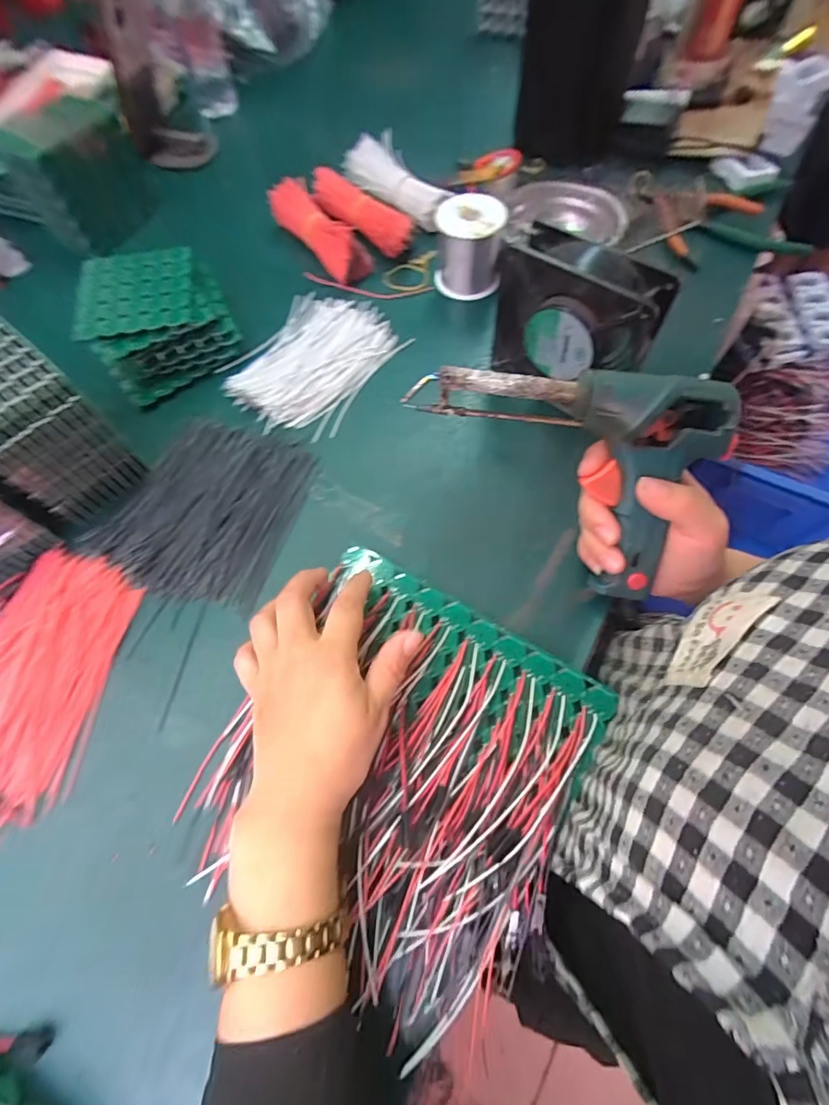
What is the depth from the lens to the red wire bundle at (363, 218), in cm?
51.4
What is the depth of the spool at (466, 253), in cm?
45.8
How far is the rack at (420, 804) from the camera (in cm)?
28.8
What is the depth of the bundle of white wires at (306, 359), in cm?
44.1
